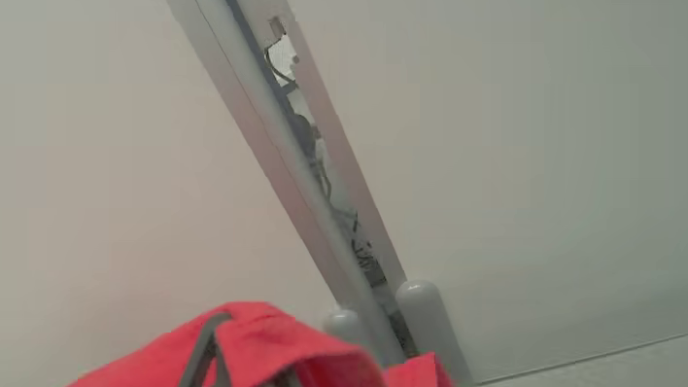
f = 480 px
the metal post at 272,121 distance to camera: 38.3 centimetres
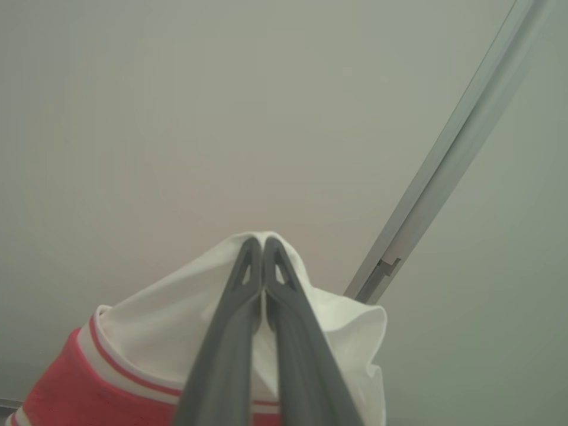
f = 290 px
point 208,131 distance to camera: 32.0 centimetres
